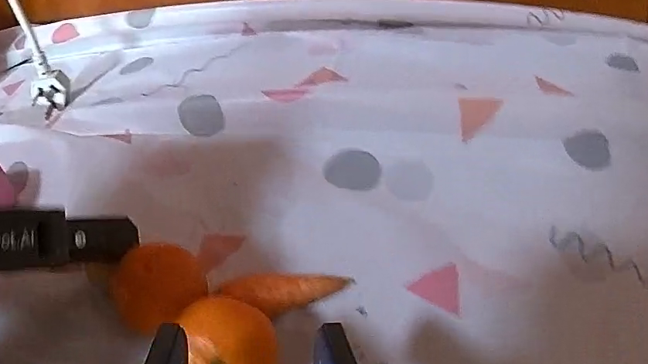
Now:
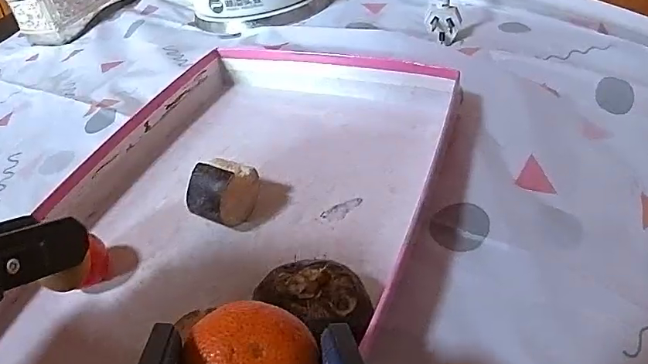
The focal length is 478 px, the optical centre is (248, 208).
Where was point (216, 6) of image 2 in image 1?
out of view
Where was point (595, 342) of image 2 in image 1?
out of view
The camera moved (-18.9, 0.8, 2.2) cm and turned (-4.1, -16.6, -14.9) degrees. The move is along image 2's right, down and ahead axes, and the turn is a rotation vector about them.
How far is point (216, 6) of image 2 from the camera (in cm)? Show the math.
In image 1: out of view, so can't triangulate
Estimated depth ≈ 44.8 cm
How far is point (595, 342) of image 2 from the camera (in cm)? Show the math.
In image 1: out of view, so can't triangulate
Estimated depth ≈ 16.1 cm
